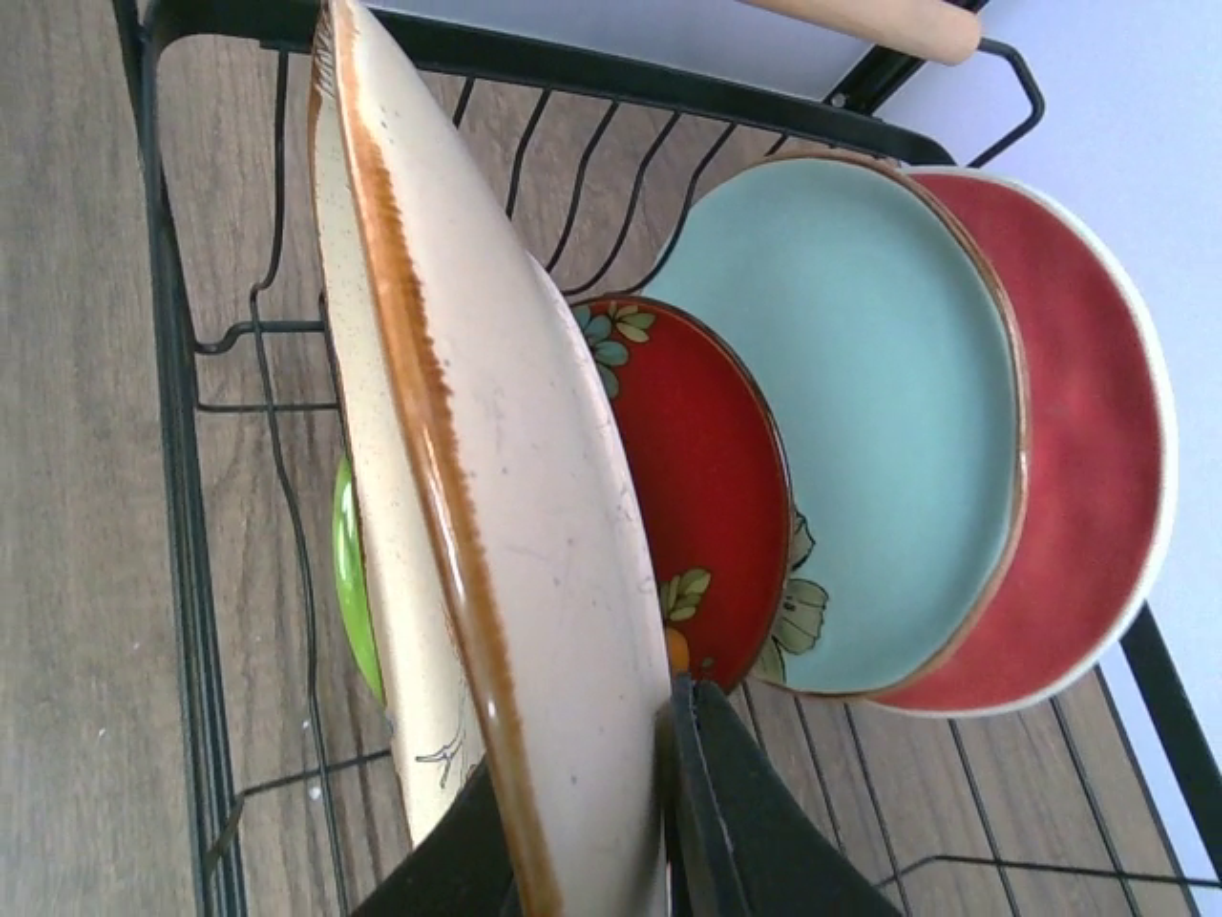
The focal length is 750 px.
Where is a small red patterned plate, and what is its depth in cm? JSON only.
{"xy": [711, 480], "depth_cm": 25.3}
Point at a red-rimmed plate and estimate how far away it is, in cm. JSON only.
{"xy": [1093, 440], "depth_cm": 23.9}
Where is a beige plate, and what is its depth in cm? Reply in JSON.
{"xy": [518, 495], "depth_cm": 6.8}
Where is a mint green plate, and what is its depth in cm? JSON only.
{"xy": [860, 365], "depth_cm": 25.8}
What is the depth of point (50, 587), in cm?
25.5
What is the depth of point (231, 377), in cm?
30.6
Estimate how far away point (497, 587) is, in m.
0.06
